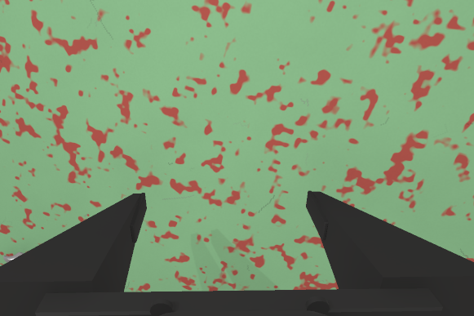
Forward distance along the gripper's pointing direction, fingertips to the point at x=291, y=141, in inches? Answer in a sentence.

Moving straight along its axis, the tool tip reaches the level of the point at x=291, y=141 after 0.6 in.

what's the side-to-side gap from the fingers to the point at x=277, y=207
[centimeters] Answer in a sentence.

Seen from the wrist camera, the point at x=277, y=207 is offset from the fingertips by 2.5 cm to the right.

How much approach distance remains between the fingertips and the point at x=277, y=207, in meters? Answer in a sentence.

For the fingertips to be even with the point at x=277, y=207, the arm must advance 0.016 m.

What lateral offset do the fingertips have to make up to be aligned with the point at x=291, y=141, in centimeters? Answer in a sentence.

The left-right offset of the point at x=291, y=141 with respect to the end effector is 2.8 cm to the right.

